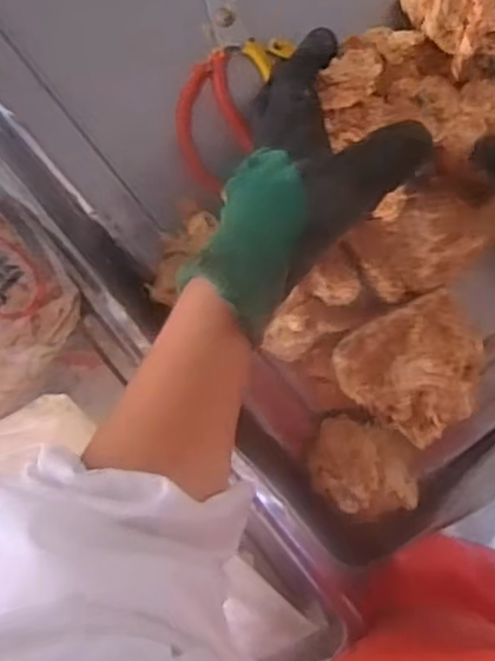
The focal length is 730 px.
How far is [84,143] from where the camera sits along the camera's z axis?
486mm

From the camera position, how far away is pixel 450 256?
1.594 ft

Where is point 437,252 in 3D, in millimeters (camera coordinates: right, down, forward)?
(127, -53, 484)

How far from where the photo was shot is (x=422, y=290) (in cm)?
49.1

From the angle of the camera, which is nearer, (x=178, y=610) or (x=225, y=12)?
(x=178, y=610)

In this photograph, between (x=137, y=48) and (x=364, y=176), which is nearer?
(x=364, y=176)

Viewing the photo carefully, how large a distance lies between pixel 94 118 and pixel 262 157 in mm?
155

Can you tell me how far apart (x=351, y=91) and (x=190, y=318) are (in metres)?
0.175

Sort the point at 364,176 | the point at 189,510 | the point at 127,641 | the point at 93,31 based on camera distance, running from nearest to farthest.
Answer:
the point at 127,641
the point at 189,510
the point at 364,176
the point at 93,31

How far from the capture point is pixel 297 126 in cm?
40.1

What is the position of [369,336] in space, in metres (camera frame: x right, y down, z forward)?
(0.081, 0.002, 0.489)

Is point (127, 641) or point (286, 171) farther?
point (286, 171)

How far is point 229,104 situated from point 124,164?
8.3 centimetres

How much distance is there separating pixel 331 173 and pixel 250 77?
162 millimetres

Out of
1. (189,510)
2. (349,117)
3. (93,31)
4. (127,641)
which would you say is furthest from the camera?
(93,31)

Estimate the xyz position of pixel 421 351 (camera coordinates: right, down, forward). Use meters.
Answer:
(0.114, 0.012, 0.485)

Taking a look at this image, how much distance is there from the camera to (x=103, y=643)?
299 millimetres

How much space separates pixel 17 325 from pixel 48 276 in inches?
1.51

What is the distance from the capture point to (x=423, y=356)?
483mm

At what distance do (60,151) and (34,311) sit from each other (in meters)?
0.119

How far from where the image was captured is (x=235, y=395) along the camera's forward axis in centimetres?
37.7

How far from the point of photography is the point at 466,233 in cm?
48.6

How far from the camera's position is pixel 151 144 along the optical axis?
0.497 m
